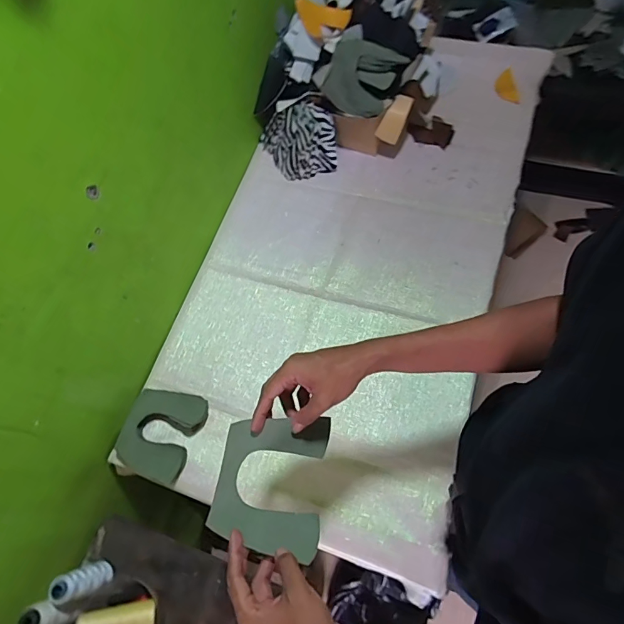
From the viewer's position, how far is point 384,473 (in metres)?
0.732

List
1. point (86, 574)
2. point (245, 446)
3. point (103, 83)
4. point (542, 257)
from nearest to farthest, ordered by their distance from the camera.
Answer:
point (245, 446), point (103, 83), point (86, 574), point (542, 257)

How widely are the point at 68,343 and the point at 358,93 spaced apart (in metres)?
0.727

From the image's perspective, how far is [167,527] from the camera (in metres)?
0.997

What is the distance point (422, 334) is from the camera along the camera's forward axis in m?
0.479

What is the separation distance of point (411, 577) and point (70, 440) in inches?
23.27

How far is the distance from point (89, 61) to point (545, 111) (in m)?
1.223

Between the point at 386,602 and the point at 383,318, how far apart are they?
913mm

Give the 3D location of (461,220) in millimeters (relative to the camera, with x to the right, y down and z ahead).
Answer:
(313, -192, 889)

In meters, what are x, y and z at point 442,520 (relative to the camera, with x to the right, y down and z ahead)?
(0.211, 0.337, 0.687)

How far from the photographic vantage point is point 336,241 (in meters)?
0.918

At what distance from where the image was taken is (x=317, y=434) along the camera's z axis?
1.693 ft

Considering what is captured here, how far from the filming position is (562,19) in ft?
3.621

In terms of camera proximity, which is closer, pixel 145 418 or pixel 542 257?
pixel 145 418

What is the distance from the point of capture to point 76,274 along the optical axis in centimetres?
60.8

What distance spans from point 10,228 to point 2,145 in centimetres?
9.3

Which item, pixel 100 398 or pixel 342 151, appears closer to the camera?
pixel 100 398

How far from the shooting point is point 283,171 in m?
1.000

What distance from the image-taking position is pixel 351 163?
0.980 m

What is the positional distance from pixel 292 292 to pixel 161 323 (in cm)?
26.8

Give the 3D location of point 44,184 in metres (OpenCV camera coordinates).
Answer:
(-0.329, -0.157, 0.521)

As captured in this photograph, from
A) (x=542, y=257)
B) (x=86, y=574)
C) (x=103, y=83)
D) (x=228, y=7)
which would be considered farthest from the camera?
(x=542, y=257)
